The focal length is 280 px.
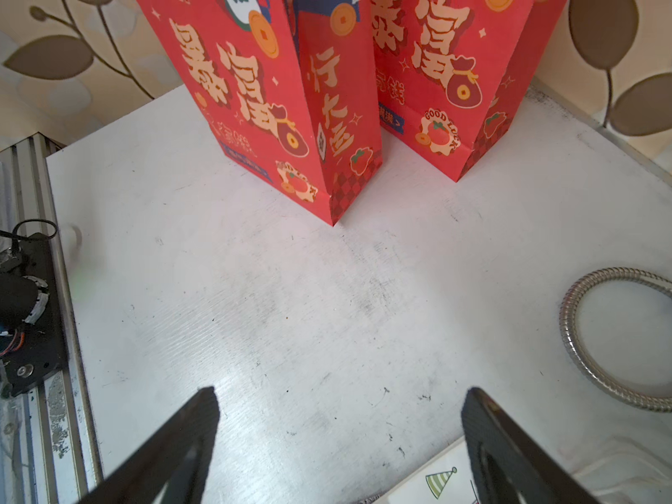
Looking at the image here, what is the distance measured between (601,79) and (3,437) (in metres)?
0.800

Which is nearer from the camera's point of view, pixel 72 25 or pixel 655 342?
pixel 655 342

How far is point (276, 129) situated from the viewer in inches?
11.01

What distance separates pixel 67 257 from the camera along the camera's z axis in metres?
0.396

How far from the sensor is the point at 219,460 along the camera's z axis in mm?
286

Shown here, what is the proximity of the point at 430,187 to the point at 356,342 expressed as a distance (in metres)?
0.204

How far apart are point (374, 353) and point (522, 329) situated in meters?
0.153

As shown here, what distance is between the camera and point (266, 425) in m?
0.291

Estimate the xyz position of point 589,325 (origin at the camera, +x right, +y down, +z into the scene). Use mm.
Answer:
(254, 69, 280)

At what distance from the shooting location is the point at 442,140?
33.7cm

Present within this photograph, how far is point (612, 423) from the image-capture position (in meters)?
0.252

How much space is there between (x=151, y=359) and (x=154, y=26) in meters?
0.333

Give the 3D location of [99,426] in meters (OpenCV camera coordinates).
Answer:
(-0.257, 0.177, 0.314)

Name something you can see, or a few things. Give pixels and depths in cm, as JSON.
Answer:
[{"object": "coiled metal hose", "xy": [649, 340], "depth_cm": 26.9}]

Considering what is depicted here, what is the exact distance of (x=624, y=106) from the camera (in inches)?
13.52

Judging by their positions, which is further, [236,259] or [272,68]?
[236,259]

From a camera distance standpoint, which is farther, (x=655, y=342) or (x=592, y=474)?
(x=655, y=342)

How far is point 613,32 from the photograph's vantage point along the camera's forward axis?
31.3 centimetres
